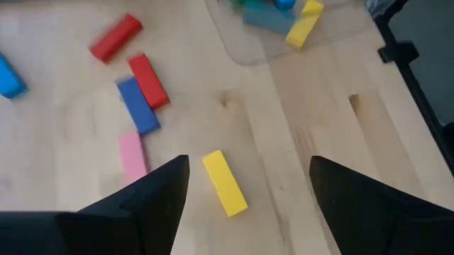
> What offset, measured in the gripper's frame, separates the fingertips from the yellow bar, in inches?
Left 0.6 inches, down 3.5 inches and forward 4.9 inches
